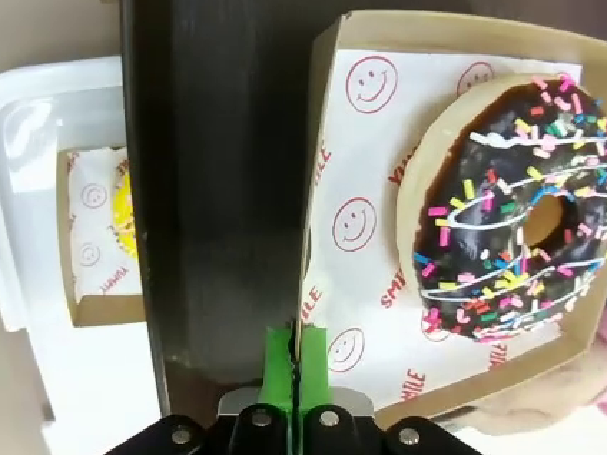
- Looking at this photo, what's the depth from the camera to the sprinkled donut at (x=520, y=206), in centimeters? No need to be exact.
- 16 centimeters
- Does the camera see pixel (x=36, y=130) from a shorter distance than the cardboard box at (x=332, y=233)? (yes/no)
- no
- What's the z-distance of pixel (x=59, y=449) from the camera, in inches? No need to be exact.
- 15 inches
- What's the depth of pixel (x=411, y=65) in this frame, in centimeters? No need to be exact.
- 16 centimeters
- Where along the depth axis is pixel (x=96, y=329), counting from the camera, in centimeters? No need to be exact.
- 38 centimeters
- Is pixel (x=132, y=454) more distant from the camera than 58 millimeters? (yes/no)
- yes
